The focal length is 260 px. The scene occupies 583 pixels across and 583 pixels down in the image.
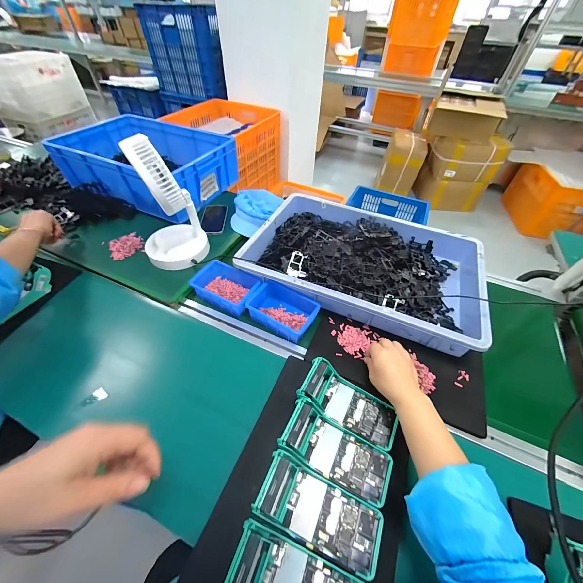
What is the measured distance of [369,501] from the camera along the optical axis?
363mm

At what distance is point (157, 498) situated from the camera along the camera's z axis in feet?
1.736

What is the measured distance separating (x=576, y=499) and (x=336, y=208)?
75.7cm

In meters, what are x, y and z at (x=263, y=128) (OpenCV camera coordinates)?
(-0.137, -0.809, 1.264)

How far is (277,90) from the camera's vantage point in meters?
1.493

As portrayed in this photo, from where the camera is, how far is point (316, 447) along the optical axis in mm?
408

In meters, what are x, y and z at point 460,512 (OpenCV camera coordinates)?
(0.184, 0.242, 0.279)

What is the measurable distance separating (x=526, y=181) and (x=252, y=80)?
2.134m

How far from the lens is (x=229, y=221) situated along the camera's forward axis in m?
0.795

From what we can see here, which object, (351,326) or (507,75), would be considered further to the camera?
(507,75)

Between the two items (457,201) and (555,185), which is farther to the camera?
(457,201)

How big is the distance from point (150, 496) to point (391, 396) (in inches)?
20.84

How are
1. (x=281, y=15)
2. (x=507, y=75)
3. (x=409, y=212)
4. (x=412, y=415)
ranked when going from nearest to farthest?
(x=412, y=415), (x=281, y=15), (x=409, y=212), (x=507, y=75)

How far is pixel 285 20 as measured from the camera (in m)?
1.288

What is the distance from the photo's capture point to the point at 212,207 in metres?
0.905

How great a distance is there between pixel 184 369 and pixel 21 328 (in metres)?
0.334

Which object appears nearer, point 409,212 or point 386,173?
point 409,212

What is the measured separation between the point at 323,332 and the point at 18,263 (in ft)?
2.086

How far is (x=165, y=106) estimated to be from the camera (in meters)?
1.593

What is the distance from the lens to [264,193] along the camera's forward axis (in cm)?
88.1

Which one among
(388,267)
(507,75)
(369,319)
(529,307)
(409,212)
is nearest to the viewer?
(369,319)

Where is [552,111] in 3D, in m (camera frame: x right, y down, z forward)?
(1.772, -1.220, 1.733)

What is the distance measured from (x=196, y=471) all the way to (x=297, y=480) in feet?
1.145
